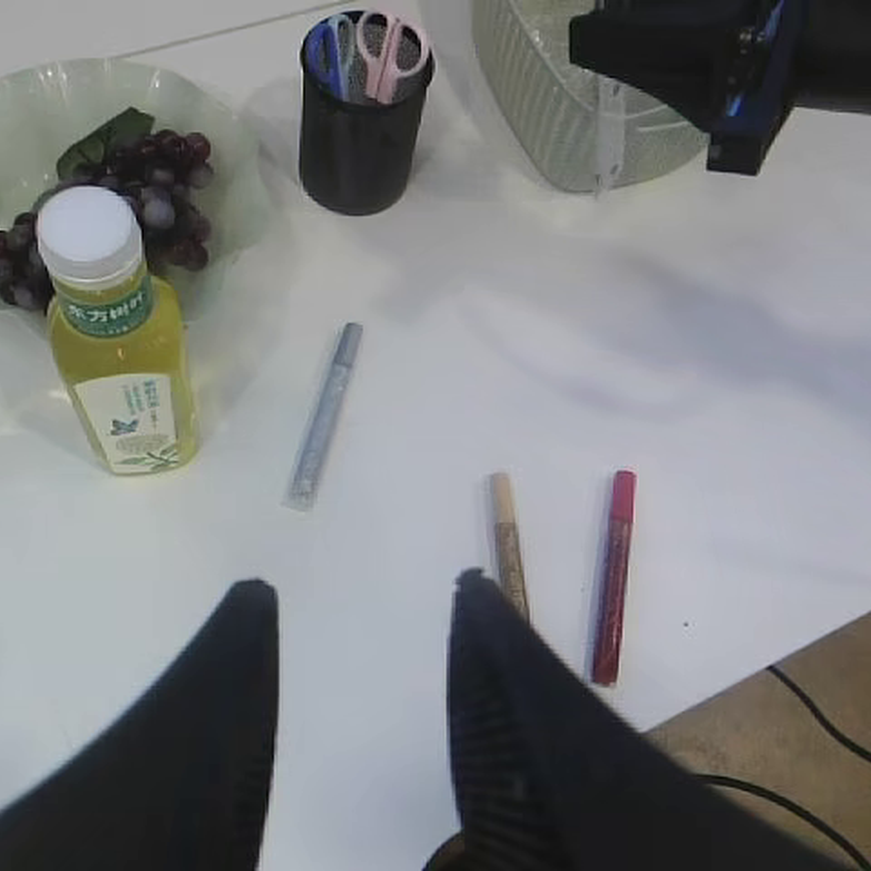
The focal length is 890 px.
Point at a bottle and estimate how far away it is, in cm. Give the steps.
Location: (117, 322)
Endpoints: (49, 337), (182, 321)
Span in pixels = sqrt((182 - 49)^2 + (337 - 321)^2) = 134 px
Physical span ≈ 6.1 cm
Depth = focal length * physical span / span in pixels = 890 * 6.1 / 134 = 40.5 cm
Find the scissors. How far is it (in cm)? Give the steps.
Location: (387, 73)
Endpoints: (362, 57), (427, 57)
Span in pixels = 427 - 362 = 65 px
Physical span ≈ 4.2 cm
Depth = focal length * physical span / span in pixels = 890 * 4.2 / 65 = 57.5 cm
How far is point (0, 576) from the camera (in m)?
0.49
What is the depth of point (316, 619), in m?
0.50
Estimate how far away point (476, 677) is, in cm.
9.9
